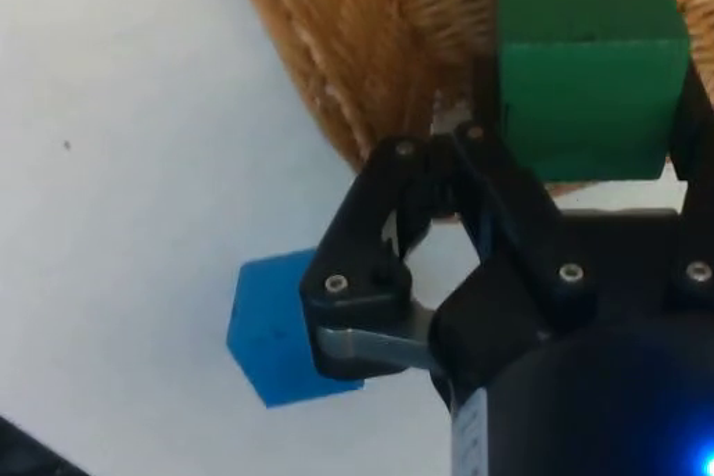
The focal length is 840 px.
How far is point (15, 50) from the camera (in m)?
0.330
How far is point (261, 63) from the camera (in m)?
0.339
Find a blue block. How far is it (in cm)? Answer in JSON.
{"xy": [269, 346], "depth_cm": 37.4}
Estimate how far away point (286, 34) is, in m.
0.259
